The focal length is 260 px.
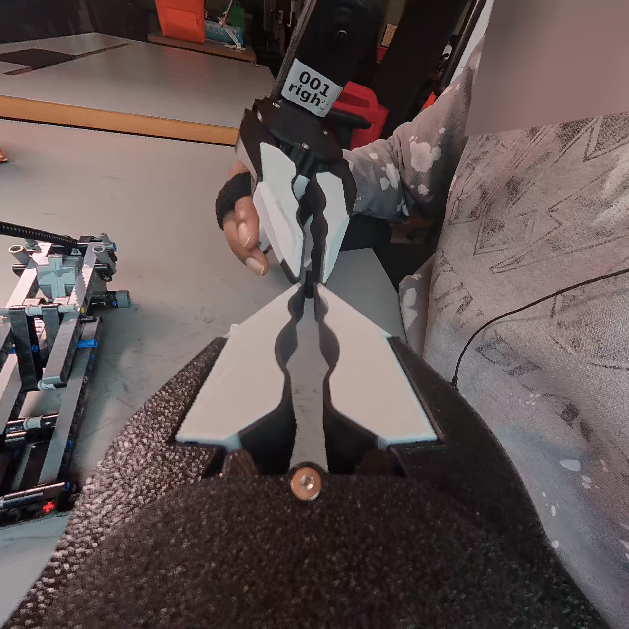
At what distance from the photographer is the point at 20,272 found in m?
0.19

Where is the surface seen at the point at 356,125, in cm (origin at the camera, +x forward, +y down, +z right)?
(80.2, -57.5, 12.8)

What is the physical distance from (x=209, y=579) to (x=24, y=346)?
20.6 cm

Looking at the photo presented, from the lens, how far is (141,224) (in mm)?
325

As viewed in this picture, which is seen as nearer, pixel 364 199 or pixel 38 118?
pixel 364 199

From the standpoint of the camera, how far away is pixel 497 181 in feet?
0.70

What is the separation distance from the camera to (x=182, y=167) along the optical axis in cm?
44.9

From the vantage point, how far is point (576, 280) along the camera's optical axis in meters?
0.15

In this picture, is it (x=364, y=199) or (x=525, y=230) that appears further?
(x=364, y=199)

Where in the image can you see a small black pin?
(308, 284)

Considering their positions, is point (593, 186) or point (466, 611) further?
point (593, 186)

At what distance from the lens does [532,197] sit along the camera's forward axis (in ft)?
0.61

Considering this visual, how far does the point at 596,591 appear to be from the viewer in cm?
15.0

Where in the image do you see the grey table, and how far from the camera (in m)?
[153, 204], 0.359 m

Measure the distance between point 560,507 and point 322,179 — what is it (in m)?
0.26

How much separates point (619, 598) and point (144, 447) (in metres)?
0.25

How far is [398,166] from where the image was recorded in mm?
346

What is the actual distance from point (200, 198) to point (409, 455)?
1.418 ft

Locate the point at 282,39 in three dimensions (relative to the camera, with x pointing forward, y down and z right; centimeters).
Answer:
(341.3, -355.7, -41.7)
